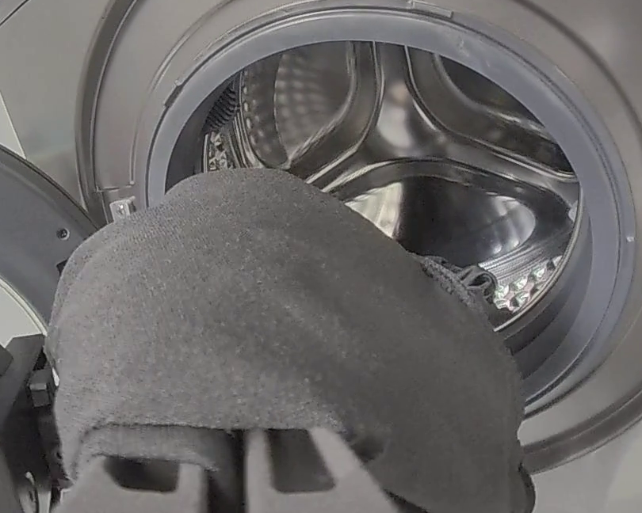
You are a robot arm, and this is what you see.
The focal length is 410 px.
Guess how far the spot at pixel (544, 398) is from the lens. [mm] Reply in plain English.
The spot at pixel (544, 398) is at a depth of 282 millimetres.
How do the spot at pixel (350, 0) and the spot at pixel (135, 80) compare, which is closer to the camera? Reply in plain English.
Out of the spot at pixel (350, 0) and the spot at pixel (135, 80), closest to the camera is the spot at pixel (350, 0).
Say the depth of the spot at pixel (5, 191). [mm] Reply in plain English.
The spot at pixel (5, 191) is at a depth of 238 millimetres.
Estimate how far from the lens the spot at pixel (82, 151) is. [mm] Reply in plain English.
The depth of the spot at pixel (82, 151) is 291 millimetres.
